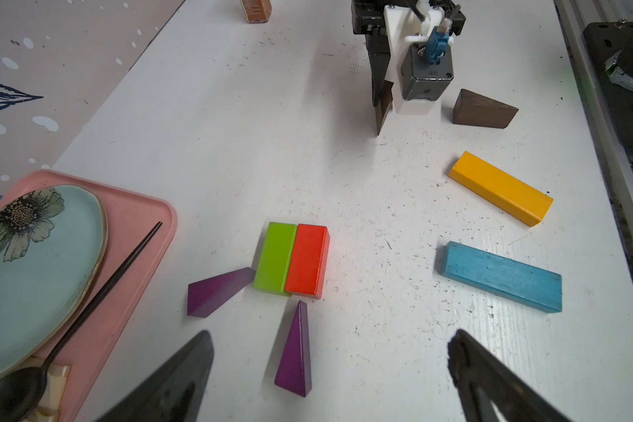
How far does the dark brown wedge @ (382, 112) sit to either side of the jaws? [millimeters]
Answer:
right 63 millimeters
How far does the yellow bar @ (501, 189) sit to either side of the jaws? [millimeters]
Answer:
right 173 millimeters
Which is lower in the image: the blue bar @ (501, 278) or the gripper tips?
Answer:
the gripper tips
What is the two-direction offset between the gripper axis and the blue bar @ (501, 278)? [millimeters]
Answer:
right 148 millimeters, then down 60 millimeters
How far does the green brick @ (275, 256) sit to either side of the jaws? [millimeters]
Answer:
left 51 millimeters
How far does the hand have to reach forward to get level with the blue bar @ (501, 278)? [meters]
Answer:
approximately 0.095 meters
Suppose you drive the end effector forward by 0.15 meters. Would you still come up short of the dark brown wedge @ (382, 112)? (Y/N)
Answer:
Y
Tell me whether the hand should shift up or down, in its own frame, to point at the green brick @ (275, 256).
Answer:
down
